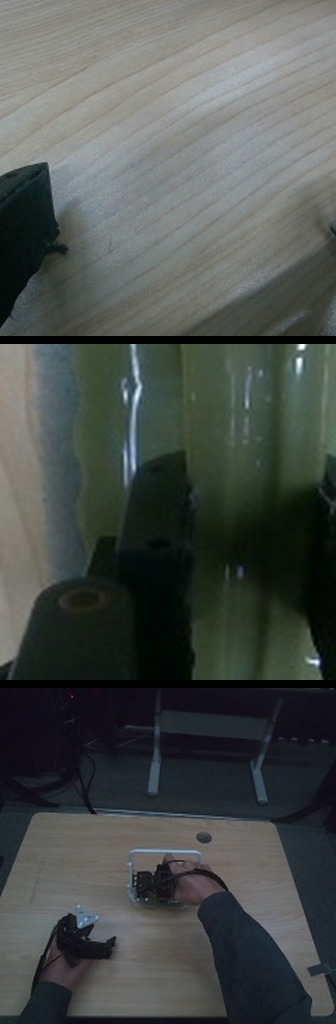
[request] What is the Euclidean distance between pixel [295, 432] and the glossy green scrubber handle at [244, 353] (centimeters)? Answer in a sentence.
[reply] The glossy green scrubber handle at [244, 353] lies at a distance from pixel [295, 432] of about 1.4 centimetres.
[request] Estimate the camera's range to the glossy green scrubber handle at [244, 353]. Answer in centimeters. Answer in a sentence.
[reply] The estimated depth of the glossy green scrubber handle at [244, 353] from the camera is 8.4 centimetres.
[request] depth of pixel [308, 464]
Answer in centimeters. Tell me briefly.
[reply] The distance from the camera to pixel [308, 464] is 9.0 centimetres.
